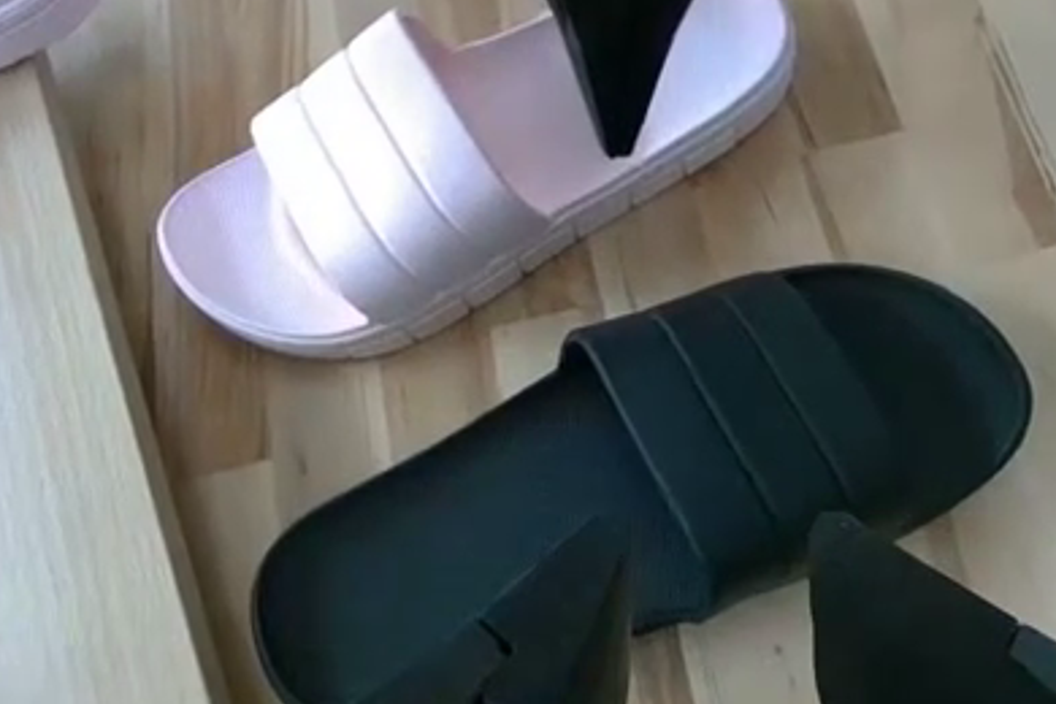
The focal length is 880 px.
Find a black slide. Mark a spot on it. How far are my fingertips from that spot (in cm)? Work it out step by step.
Where the fingertips would meet: at (734, 556), depth ≈ 11.0 cm
Black slide: at (813, 391), depth ≈ 25.9 cm
Forward = object depth − fingertip depth = 25.9 − 11.0 = 14.9 cm
Right of the fingertips ≈ 3.7 cm
Down from the fingertips ≈ -2.3 cm
Distance = √(forward² + right² + down²) = √(14.9² + 3.7² + (-2.3)²) = 15.5 cm
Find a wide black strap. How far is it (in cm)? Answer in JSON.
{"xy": [740, 396], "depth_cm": 25.6}
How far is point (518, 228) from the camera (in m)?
0.306
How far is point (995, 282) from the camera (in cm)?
32.6
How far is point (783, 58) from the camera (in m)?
0.331
